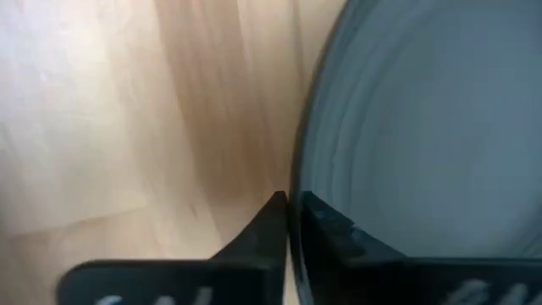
Question: Depth comparison between the spot at pixel (330, 209) and the spot at pixel (296, 52): which is farther?
(A) the spot at pixel (296, 52)
(B) the spot at pixel (330, 209)
Answer: (A)

Question: Along the viewing direction, how far away is the spot at pixel (97, 32)?
(A) 69.0 cm
(B) 9.5 cm
(C) 35.6 cm
(D) 18.4 cm
Answer: (B)

Question: In this photo, does the spot at pixel (334, 35) lie less than 6 cm from the point the shot was taken from?
(A) No
(B) Yes
Answer: (A)

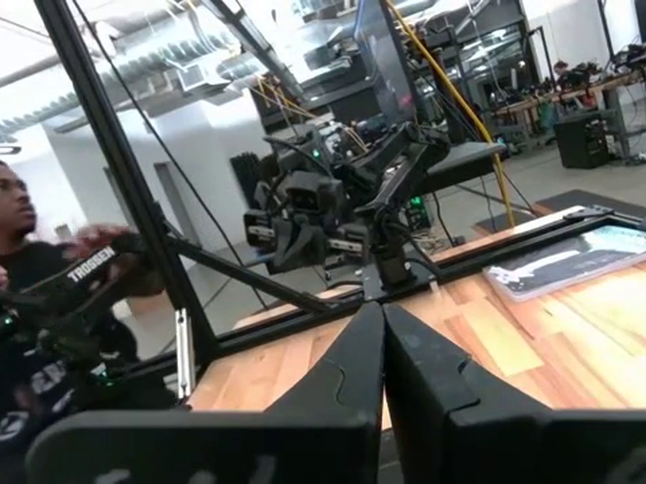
Question: Depth comparison between the spot at pixel (439, 405) and the spot at pixel (255, 399): which is farther?
(A) the spot at pixel (255, 399)
(B) the spot at pixel (439, 405)
Answer: (A)

Question: Along the viewing direction, how far away is the spot at pixel (364, 110)?
(A) 491.6 cm
(B) 945.0 cm
Answer: (A)

Question: In this photo, does the spot at pixel (571, 284) lie less than 100 cm from the point the shot was taken from?
(A) No
(B) Yes
Answer: (B)

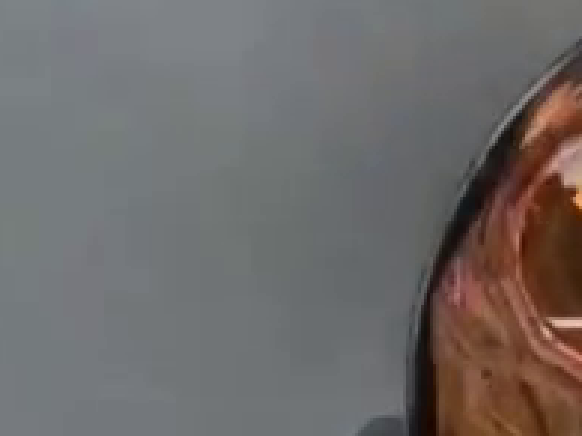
Question: Along the viewing direction, how far away is the spot at pixel (374, 228)?
(A) 21.6 cm
(B) 14.7 cm
Answer: (A)

Question: In this photo, does the spot at pixel (255, 419) lie less than 10 cm from the point the shot was taken from?
(A) No
(B) Yes
Answer: (A)

